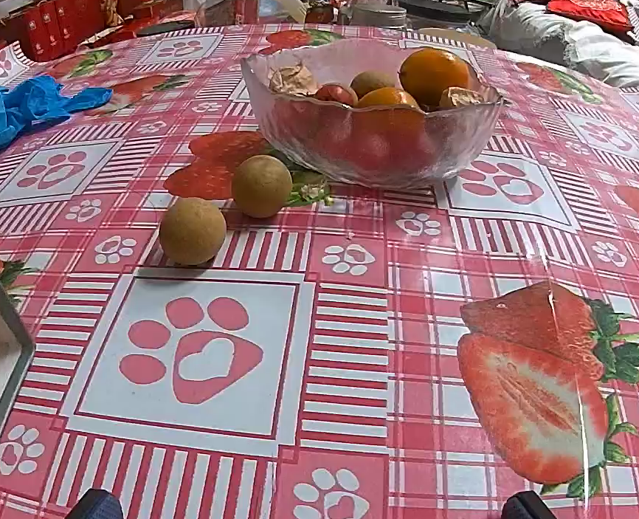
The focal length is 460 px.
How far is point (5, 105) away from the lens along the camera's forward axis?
291 mm

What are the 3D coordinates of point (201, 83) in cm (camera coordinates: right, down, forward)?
(-9.0, -14.3, 33.7)

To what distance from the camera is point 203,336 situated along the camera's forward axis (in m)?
0.145

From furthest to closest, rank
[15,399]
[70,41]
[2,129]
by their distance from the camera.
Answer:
[70,41], [2,129], [15,399]

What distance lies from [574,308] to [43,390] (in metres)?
0.198

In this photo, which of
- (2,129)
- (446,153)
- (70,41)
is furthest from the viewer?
(70,41)

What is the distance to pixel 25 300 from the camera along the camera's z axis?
0.159 metres

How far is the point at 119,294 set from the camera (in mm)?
160

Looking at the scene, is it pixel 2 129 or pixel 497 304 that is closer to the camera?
pixel 497 304

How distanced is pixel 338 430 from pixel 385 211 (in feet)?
0.356

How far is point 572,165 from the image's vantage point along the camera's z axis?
25.6 centimetres

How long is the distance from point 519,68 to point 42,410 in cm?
48.4

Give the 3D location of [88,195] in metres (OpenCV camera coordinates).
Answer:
(-0.118, -0.039, 0.214)

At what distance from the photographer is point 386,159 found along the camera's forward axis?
19.3cm

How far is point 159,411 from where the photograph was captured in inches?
4.86

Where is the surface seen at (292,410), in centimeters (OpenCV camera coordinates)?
(-0.8, 4.3, 12.5)

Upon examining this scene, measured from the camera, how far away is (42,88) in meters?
0.322

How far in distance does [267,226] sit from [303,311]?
0.051 m

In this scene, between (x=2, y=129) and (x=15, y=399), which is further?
(x=2, y=129)

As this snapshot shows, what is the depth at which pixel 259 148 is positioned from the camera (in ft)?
0.801

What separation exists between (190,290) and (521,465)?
0.412 feet

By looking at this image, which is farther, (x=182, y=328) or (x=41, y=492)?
(x=182, y=328)

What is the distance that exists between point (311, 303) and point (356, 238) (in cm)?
4.1
